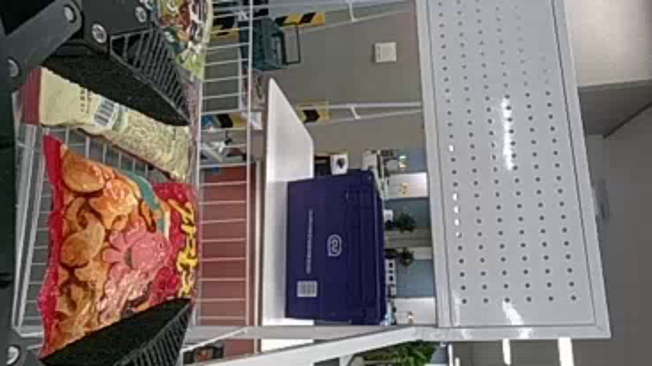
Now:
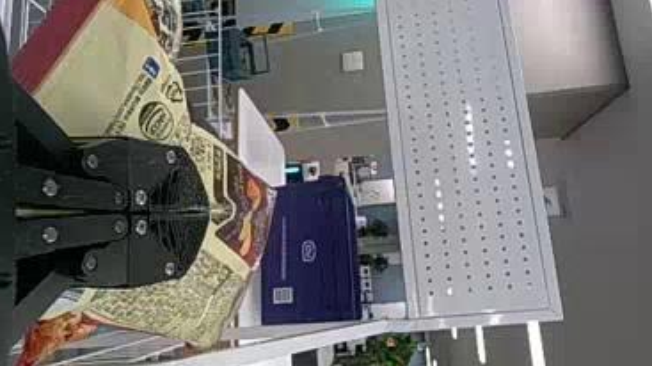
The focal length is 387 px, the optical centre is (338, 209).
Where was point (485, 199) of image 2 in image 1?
[527, 203]
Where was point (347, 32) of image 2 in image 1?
[380, 22]
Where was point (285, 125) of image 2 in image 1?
[314, 116]
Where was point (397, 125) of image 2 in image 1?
[433, 120]
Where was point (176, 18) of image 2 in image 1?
[207, 7]
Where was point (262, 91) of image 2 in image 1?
[292, 82]
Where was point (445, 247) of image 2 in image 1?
[480, 253]
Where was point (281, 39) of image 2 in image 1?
[314, 29]
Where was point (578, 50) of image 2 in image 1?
[628, 42]
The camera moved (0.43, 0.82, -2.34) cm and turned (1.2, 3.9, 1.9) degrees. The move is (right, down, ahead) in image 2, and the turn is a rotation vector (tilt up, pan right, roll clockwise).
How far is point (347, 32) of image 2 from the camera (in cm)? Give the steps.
Same point in image 1: (380, 22)
Lens distortion: small
With the camera's turn undone = (380, 22) rotated by (-1.2, -3.9, -1.9) degrees = (347, 32)
Shift in x = 347 - 347 = 0 px, too small to triangulate
Estimated depth ≈ 244.1 cm
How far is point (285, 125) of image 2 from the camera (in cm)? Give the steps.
Same point in image 1: (314, 116)
Lens distortion: small
With the camera's turn undone = (314, 116) rotated by (-1.2, -3.9, -1.9) degrees = (285, 125)
Shift in x = 285 - 285 = 0 px, too small to triangulate
Estimated depth ≈ 242.3 cm
